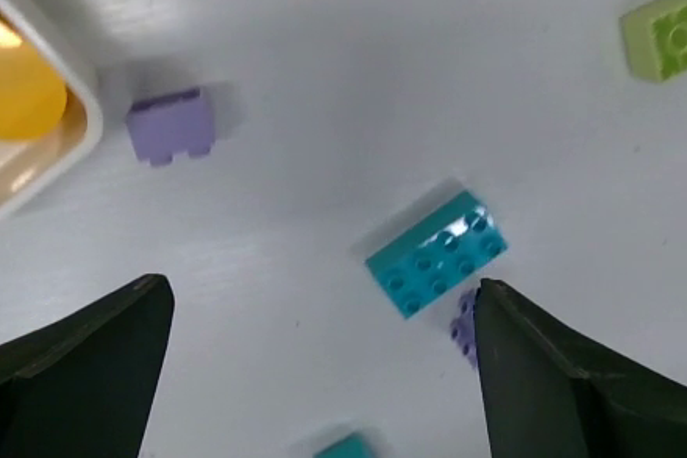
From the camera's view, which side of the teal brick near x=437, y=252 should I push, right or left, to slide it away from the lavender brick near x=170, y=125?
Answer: Left.
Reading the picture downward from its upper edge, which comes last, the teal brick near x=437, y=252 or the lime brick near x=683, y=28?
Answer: The teal brick.
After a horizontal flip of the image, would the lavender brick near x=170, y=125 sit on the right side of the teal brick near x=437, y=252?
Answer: Yes.
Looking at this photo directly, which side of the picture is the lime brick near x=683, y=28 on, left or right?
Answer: Right.
